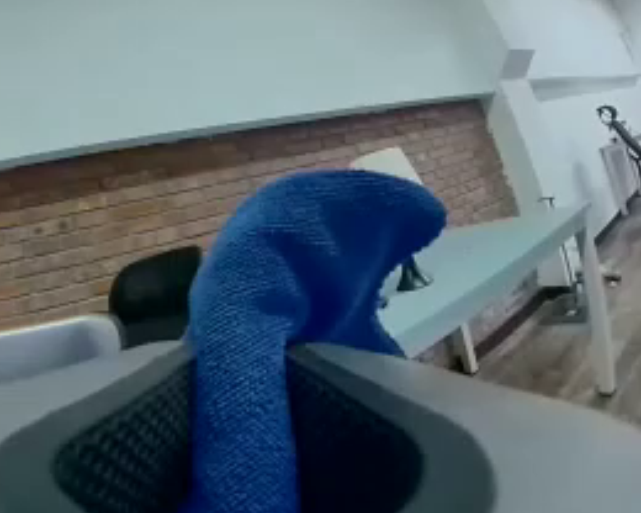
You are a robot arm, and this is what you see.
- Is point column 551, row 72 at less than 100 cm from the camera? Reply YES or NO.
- NO
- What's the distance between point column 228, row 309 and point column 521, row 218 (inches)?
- 65 in
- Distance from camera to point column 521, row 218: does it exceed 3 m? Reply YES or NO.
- NO
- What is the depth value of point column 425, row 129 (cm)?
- 208 cm
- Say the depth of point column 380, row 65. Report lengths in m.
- 1.77 m
